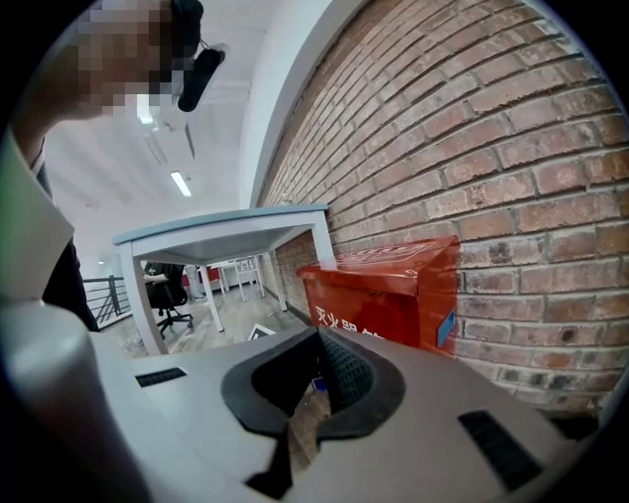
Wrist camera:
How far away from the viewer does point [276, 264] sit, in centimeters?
172 cm.
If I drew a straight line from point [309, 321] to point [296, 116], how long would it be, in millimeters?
1445 mm.
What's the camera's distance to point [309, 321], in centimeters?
113 cm.
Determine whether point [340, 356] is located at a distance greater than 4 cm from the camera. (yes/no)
Yes.
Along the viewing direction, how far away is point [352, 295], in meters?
0.24 m.
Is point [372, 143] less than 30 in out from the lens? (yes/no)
Yes.
